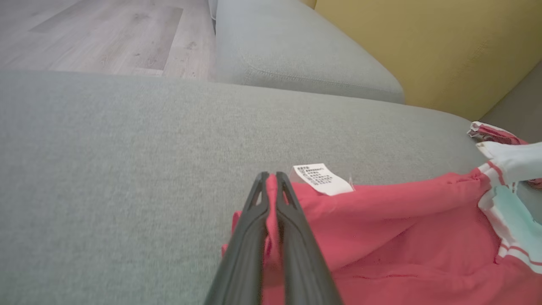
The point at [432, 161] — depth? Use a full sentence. Relative to the camera, the point at [432, 161] sits at a depth of 29.2cm.
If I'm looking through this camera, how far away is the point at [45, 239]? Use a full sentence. The camera sees the point at [45, 239] at a depth of 13.0cm.
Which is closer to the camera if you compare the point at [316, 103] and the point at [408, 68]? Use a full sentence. The nearer to the camera, of the point at [316, 103] and the point at [408, 68], is the point at [316, 103].
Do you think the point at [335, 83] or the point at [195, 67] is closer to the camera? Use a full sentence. In the comparison between the point at [335, 83] and the point at [195, 67], the closer to the camera is the point at [335, 83].
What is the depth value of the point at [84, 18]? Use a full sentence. The point at [84, 18] lies at roughly 123.2cm from the camera.
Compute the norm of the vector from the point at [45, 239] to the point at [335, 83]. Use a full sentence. The distance separating the point at [45, 239] and the point at [335, 83] is roughly 59.0cm.
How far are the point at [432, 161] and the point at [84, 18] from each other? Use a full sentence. A string stretched from the point at [432, 161] to the point at [84, 18] would measure 194.0cm.
